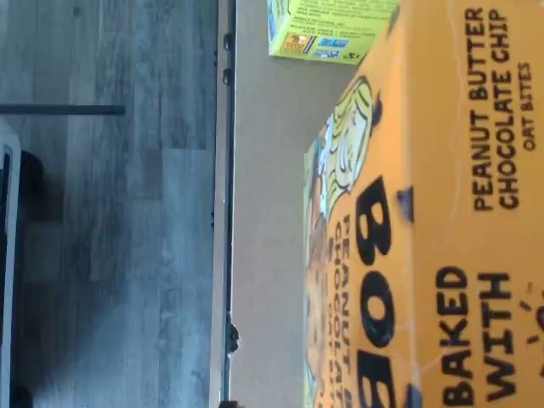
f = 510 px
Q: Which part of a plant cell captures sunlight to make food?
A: The chloroplast
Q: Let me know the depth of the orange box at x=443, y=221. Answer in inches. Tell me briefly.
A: Around 4.5 inches.
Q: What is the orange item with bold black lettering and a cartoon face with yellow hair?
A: It is a box of peanut butter chocolate chip oat bites.
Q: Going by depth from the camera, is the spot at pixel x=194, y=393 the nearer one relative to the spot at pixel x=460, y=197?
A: Nope.
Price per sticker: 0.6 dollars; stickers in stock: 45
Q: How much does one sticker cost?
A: One sticker costs 0.6 dollars.
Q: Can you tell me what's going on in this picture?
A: A close-up, tilted view shows an orange snack box and part of a yellow-green box on a flat surface, with a grey wood-look floor off to the left.
